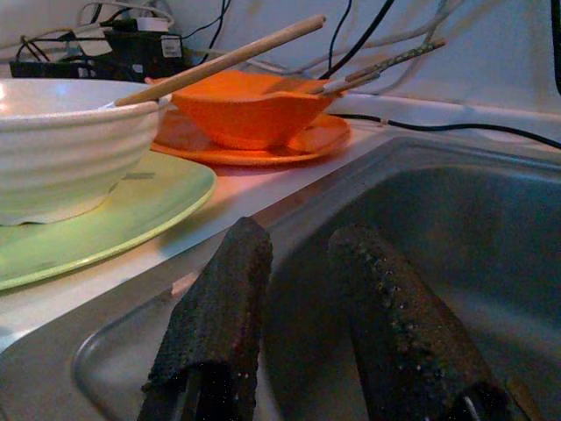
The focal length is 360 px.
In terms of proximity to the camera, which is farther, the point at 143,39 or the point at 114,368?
the point at 143,39

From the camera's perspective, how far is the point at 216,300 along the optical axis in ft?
0.219

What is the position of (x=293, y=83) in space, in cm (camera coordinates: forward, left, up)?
(41.1, -1.8, 14.4)

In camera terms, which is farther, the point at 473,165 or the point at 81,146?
the point at 473,165

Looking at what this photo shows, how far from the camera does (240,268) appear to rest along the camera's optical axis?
0.249 ft

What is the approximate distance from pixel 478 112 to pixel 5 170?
0.439 metres

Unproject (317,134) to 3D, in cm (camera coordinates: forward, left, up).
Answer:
(36.9, -4.2, 7.5)

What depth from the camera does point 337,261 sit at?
94 mm

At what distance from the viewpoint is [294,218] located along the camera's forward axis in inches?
9.00

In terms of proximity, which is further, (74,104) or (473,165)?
(473,165)

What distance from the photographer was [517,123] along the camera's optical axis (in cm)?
38.0

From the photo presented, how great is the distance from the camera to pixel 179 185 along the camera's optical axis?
0.244m

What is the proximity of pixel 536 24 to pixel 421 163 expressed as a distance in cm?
18.2

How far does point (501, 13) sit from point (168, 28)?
53.0cm

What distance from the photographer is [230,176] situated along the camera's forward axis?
0.287 metres

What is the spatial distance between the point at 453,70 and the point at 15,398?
18.12 inches

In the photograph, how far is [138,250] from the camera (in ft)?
0.618

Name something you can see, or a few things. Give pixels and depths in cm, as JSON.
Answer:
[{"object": "orange plate", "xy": [254, 146], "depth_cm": 33.2}, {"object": "wooden chopstick", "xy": [219, 60], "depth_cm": 17.8}]
